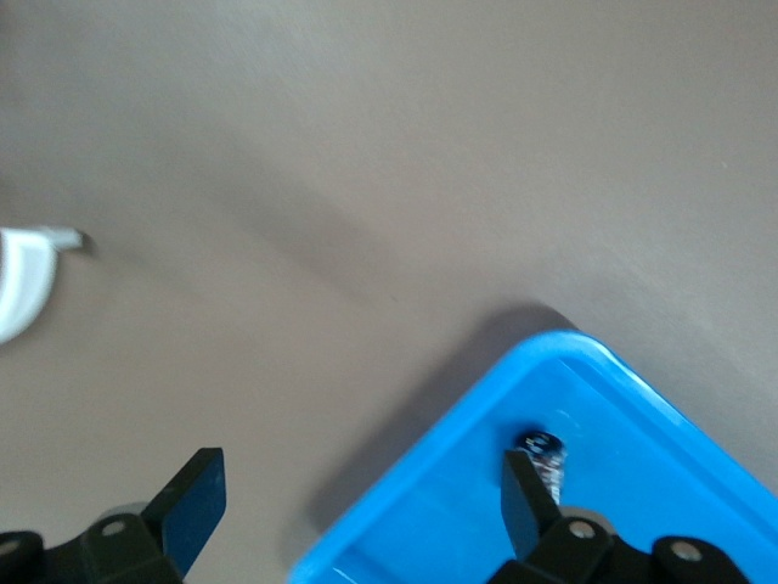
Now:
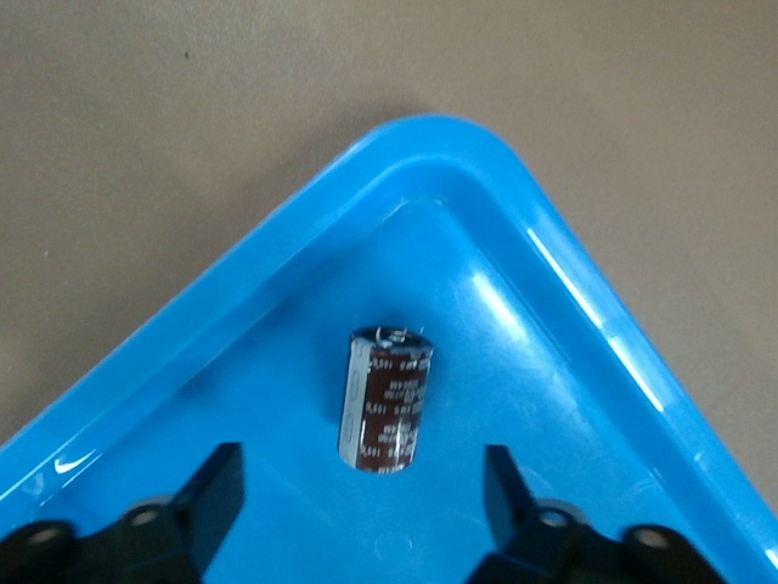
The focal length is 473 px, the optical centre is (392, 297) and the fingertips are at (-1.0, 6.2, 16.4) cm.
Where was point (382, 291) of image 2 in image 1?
[527, 411]
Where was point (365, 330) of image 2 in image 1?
[520, 436]
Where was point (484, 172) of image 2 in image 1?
[585, 356]
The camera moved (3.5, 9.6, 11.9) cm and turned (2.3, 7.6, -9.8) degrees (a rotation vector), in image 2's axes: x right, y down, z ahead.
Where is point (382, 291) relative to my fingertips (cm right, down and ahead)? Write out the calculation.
In image 1: (527, 411)
Lens distortion: small
With the camera's turn undone = (527, 411) rotated by (-2.3, -7.6, 9.8) degrees = (440, 444)
Disparity in y = 444 - 291 = 153 px
Pixels from centre = 444 - 297 = 147 px
Depth = (focal length * move down - pixels from centre * move ahead) / disparity = (473 * 9.6 - 147 * 11.9) / 153 = (4540.8 - 1749.3) / 153 = 2791.5 / 153 = 18.2 cm
Right of the camera = (x - centre x) * depth / focal length = (382 - 392) * 18.2 / 473 = -0.4 cm
Down from the camera = (y - centre y) * depth / focal length = (291 - 297) * 18.2 / 473 = -0.2 cm
From the fingertips = (right, down, depth) - fingertips = (-0.4, -0.2, 18.2) - (-1.0, 6.2, 16.4) = (0.6, -6.4, 1.8) cm
Between the fingers? no
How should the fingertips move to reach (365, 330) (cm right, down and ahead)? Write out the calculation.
In image 1: (520, 436)
Lens distortion: small
With the camera's turn undone = (520, 436) rotated by (-2.3, -7.6, 9.8) degrees = (430, 468)
Disparity in y = 468 - 330 = 138 px
Pixels from centre = 468 - 297 = 171 px
Depth = (focal length * move down - pixels from centre * move ahead) / disparity = (473 * 9.6 - 171 * 11.9) / 138 = (4540.8 - 2034.9) / 138 = 2505.9 / 138 = 18.2 cm
Right of the camera = (x - centre x) * depth / focal length = (365 - 392) * 18.2 / 473 = -1.0 cm
Down from the camera = (y - centre y) * depth / focal length = (330 - 297) * 18.2 / 473 = 1.3 cm
From the fingertips = (right, down, depth) - fingertips = (-1.0, 1.3, 18.2) - (-1.0, 6.2, 16.4) = (0.0, -4.9, 1.8) cm
Between the fingers? no
